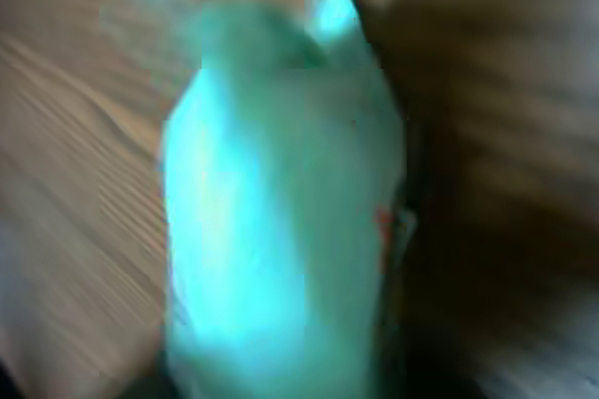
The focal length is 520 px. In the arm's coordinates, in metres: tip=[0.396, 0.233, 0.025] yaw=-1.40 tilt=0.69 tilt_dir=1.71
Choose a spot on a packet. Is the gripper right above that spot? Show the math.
Packet: at (271, 233)
Going straight down, the gripper lands at: (298, 340)
Error right in the image ~ 0.002 m
Error up in the image ~ 0.028 m
Image right, in the arm's axes = (cos(yaw), sin(yaw)) = (cos(-1.40), sin(-1.40)) = (0.170, -0.985)
Image up, in the arm's axes = (-sin(yaw), cos(yaw)) = (0.985, 0.170)
Move = error right * image right + error up * image up = 0.002 * (0.170, -0.985) + 0.028 * (0.985, 0.170) = (0.028, 0.003) m
Goal = tip + move = (0.396, 0.233) + (0.028, 0.003) = (0.424, 0.236) m
Length of the move = sqrt(0.028**2 + 0.003**2) = 0.028 m
Lined up (within 0.02 m)? 0.028 >= 0.02, so no
